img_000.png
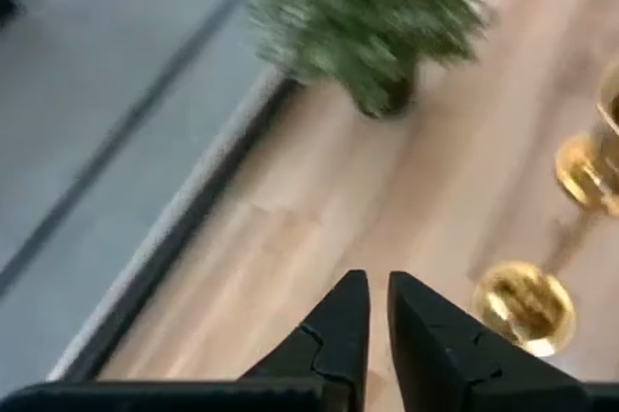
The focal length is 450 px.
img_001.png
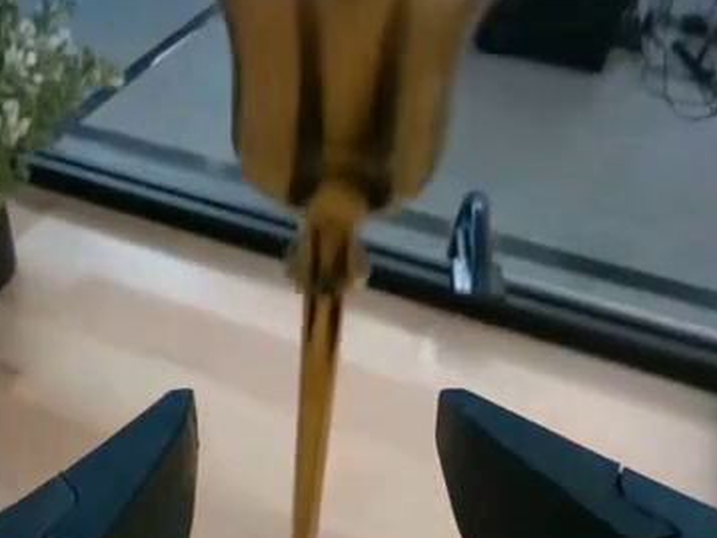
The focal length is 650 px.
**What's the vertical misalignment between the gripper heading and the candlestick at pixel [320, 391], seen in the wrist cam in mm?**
Target offset 7 millimetres up.

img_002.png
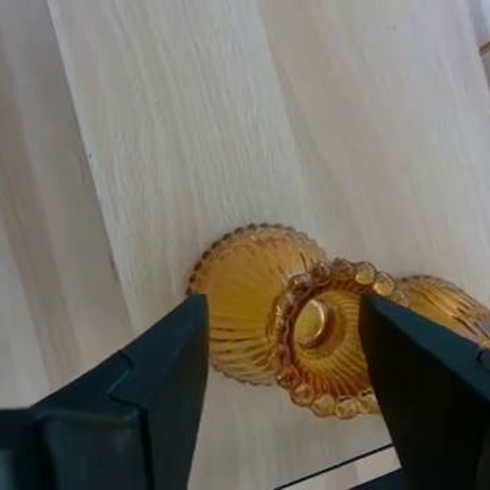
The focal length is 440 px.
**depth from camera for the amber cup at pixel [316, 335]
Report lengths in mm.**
About 147 millimetres from the camera.

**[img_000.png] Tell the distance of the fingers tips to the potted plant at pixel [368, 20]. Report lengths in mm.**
Roughly 206 millimetres.

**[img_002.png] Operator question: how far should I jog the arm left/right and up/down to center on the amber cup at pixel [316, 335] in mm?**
Adjust 11 millimetres right and 25 millimetres down.

